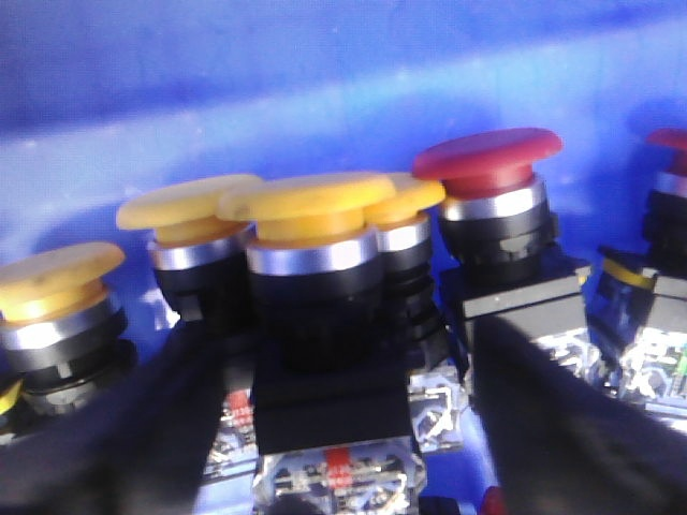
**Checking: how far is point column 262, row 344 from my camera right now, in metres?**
0.119 m

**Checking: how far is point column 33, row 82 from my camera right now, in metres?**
0.157 m

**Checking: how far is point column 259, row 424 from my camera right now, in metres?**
0.107 m

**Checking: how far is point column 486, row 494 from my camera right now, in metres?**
0.169 m

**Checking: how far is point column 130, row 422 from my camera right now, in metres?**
0.075 m

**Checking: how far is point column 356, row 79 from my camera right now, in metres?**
0.160 m

